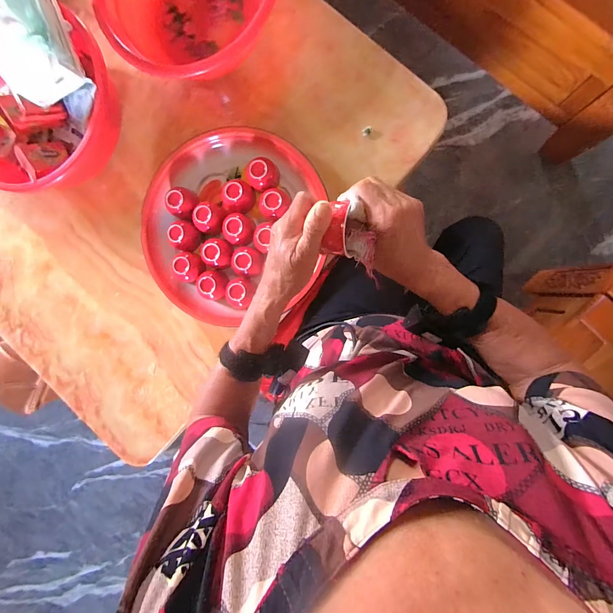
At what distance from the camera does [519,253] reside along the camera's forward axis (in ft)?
3.489

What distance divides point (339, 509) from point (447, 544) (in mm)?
61

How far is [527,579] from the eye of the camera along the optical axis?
0.164 metres

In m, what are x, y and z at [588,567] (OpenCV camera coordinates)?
(0.146, 0.135, 0.167)

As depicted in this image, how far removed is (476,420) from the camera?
253 mm

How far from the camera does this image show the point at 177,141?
1.981 feet

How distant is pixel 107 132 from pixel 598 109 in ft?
3.681

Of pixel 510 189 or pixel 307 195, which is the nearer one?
pixel 307 195

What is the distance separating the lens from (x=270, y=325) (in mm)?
350

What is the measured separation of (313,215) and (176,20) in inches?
21.56

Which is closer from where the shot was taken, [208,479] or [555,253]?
[208,479]

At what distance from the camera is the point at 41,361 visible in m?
0.670

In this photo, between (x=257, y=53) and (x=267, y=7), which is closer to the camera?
(x=267, y=7)

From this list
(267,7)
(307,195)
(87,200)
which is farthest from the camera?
(87,200)

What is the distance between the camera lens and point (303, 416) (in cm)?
26.6

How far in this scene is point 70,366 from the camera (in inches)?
25.86

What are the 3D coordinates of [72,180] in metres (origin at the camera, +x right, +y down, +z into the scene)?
(-0.439, -0.236, 0.607)

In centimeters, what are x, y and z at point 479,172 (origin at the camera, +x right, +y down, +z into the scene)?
(56.7, -43.8, 105.8)

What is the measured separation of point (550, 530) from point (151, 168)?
72.2 centimetres

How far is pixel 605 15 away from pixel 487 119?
36.6 cm

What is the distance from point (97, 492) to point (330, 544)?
1.727m

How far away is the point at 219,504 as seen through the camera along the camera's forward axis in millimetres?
232

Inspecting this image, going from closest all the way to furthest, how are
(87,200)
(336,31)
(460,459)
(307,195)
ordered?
(460,459) < (307,195) < (336,31) < (87,200)
